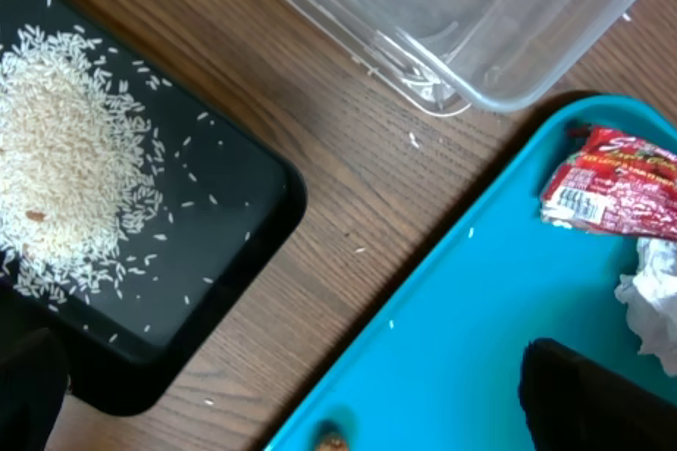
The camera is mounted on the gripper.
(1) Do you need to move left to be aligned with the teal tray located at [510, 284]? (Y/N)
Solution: N
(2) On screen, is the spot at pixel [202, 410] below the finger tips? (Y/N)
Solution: Y.
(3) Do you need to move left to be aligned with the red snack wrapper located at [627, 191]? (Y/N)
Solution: N
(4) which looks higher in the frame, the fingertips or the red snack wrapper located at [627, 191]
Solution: In the frame, the red snack wrapper located at [627, 191] appears higher than the fingertips.
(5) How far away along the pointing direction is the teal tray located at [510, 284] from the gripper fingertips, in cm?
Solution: 18.1 cm more.
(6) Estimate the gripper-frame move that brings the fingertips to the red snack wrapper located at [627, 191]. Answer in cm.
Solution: You'd move 19.1 cm to the right, 4.9 cm down and 17.3 cm forward.
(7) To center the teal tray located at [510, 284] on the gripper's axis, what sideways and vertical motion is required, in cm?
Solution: The in-plane displacement from the gripper axis to the teal tray located at [510, 284] amounts to 14.1 cm to the right and 12.0 cm down.
